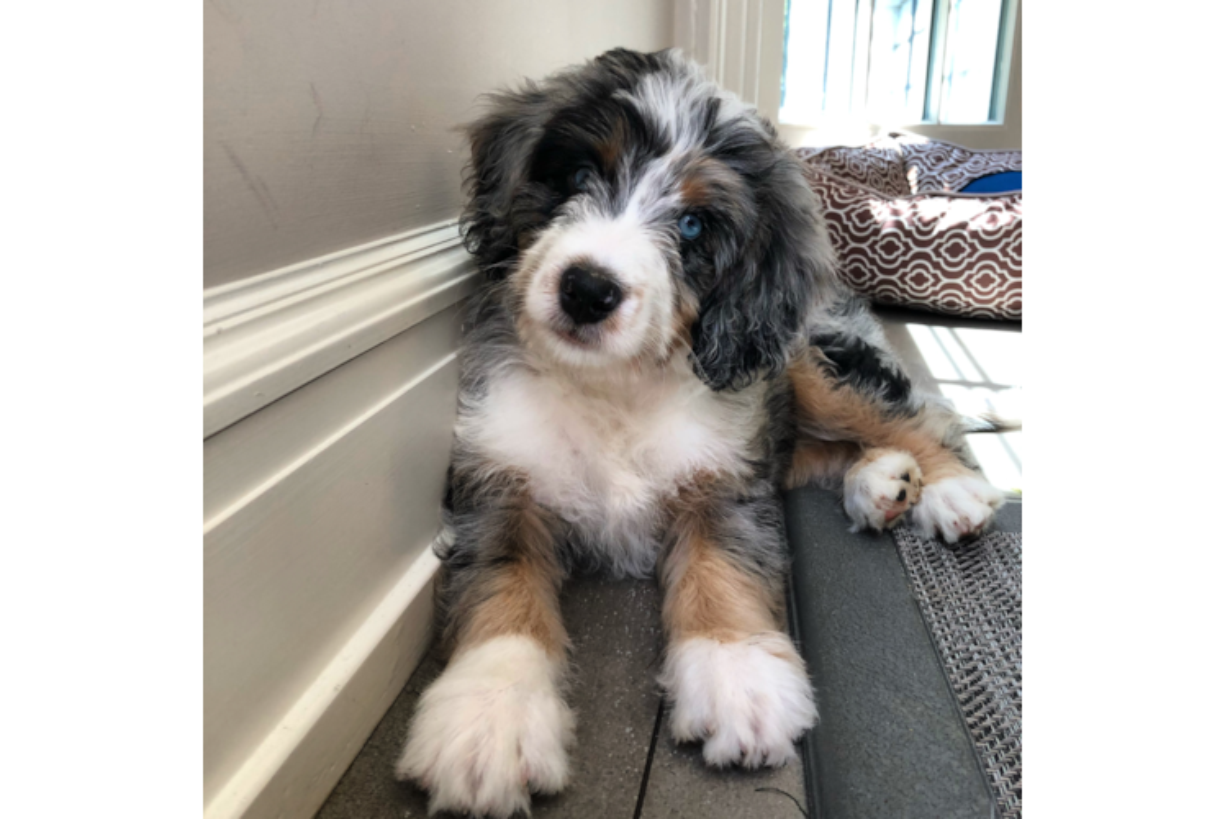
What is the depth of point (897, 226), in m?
1.01
